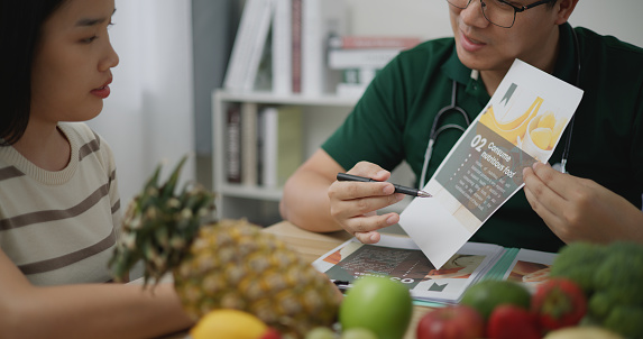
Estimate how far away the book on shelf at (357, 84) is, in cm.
227.9
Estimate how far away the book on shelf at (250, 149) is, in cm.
247.9
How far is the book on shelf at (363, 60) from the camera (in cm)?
223.6
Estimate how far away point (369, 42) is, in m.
2.207
